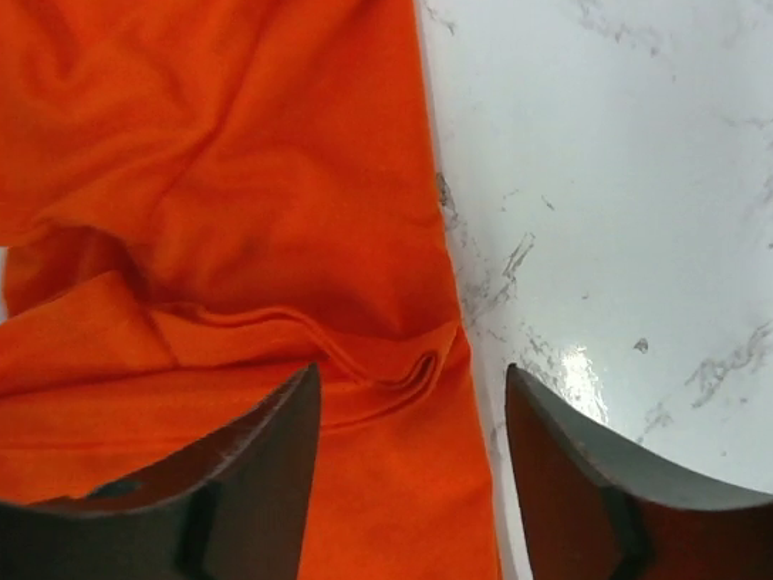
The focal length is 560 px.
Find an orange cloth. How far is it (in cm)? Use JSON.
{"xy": [199, 154], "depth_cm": 20.1}
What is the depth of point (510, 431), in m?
0.14
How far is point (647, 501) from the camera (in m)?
0.06
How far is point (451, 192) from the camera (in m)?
0.21
